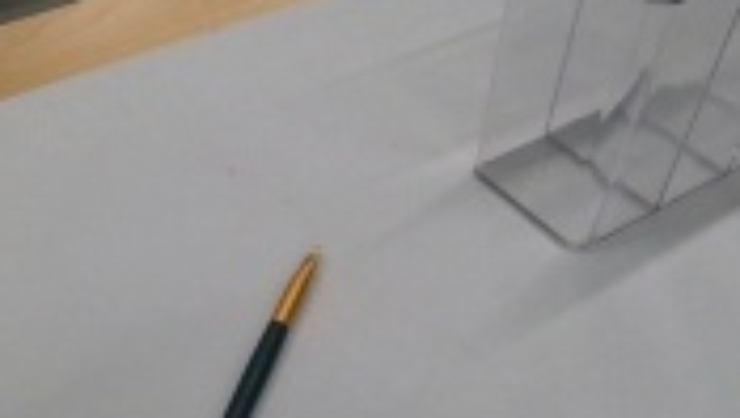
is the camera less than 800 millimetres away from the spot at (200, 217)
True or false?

True.

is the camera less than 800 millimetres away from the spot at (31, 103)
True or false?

True.

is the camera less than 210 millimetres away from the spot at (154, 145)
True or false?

False.

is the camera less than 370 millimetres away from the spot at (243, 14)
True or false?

False.

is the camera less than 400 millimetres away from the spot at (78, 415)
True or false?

True.

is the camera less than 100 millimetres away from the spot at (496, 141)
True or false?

False.

